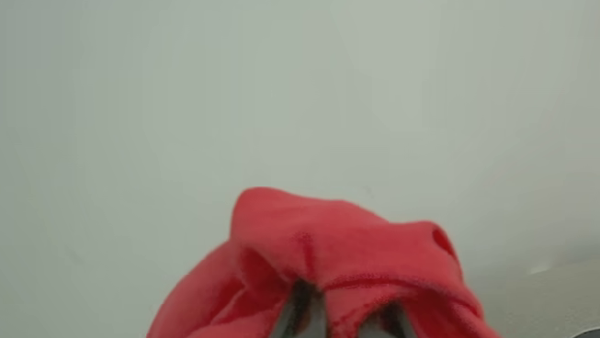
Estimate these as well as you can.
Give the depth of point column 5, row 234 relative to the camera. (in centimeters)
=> I'd say 52.1 cm.
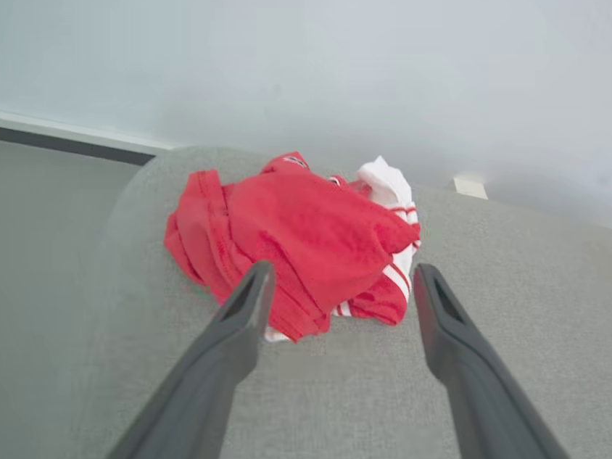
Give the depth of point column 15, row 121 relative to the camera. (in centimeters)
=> I'd say 64.8 cm.
